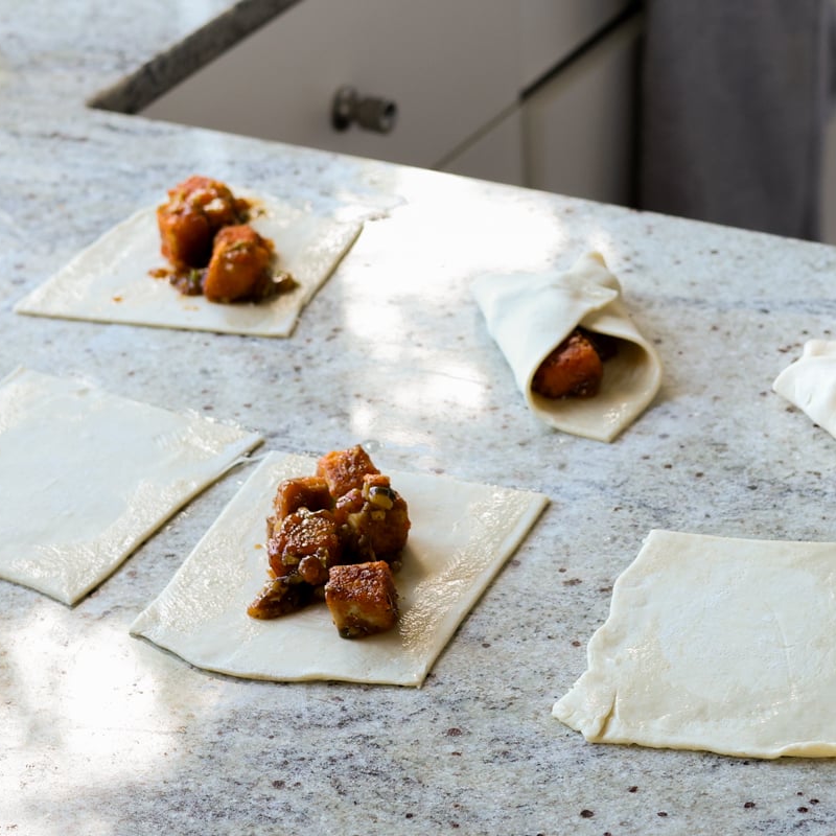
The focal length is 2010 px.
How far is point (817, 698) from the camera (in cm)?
60.3
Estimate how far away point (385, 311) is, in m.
0.779
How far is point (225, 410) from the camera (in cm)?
73.7
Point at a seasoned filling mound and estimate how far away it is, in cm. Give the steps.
Pixel: (335, 546)
Opposite edges: (341, 635), (351, 447)
Size in the image = √((351 − 341)² + (635 − 447)²) = 188 px
Physical size ≈ 6.1 cm
Distance from the camera = focal length × physical size / size in the image = 2010 × 6.1 / 188 = 65.2 cm
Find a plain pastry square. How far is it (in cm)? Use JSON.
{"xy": [44, 485], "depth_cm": 70.5}
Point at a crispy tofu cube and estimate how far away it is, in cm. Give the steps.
Pixel: (361, 599)
Opposite edges: (357, 563), (366, 634)
Size in the image = √((366 − 357)² + (634 − 563)²) = 72 px
Physical size ≈ 2.3 cm
Distance from the camera = focal length × physical size / size in the image = 2010 × 2.3 / 72 = 64.2 cm
